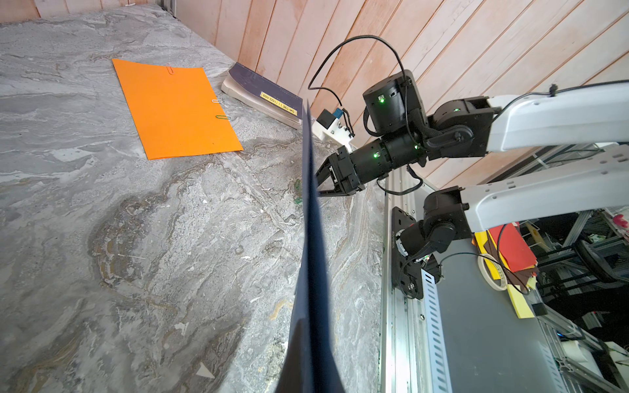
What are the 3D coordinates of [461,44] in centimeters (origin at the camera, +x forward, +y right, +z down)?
(48.2, 33.3, -32.1)

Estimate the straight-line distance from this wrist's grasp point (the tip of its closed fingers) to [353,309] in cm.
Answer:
27.8

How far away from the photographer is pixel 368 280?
0.39m

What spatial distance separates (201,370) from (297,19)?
0.65 meters

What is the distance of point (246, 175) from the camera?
0.38m

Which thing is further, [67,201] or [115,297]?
[67,201]

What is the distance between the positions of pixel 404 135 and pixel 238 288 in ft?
1.02

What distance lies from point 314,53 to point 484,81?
40.9 centimetres

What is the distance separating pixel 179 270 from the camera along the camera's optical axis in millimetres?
261

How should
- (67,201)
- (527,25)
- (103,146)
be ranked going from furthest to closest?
(527,25) → (103,146) → (67,201)

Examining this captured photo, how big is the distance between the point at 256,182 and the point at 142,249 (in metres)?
0.18

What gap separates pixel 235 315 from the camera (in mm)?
265

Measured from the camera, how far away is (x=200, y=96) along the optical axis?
42.4 cm

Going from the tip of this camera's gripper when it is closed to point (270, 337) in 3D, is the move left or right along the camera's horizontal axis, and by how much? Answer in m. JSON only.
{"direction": "left", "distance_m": 0.047}

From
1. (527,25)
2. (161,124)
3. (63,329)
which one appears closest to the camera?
(63,329)

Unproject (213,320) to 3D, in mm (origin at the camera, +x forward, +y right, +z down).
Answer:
(252, -108, 128)

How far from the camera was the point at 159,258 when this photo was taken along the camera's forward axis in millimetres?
259

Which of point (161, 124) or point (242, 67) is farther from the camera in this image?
point (242, 67)

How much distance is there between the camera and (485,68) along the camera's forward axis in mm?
496

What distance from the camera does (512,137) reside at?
0.926ft

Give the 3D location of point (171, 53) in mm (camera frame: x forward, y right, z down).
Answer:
(455, -284, -285)

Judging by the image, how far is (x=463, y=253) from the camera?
1.869 feet

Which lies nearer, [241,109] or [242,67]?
[241,109]

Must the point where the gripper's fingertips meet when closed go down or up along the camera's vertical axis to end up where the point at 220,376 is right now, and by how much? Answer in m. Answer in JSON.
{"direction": "down", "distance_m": 0.121}

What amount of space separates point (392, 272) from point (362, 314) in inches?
4.29

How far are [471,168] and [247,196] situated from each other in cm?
64.7

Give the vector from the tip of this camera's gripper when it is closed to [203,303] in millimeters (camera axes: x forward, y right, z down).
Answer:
(160, -122, 61)
